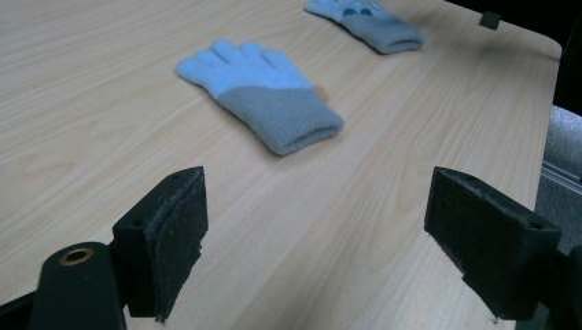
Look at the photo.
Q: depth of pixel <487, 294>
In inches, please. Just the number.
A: 2.8
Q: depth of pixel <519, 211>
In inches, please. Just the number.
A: 2.7
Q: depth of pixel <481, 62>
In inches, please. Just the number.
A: 11.6
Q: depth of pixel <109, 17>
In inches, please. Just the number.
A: 10.9
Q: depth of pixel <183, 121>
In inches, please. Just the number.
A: 7.9
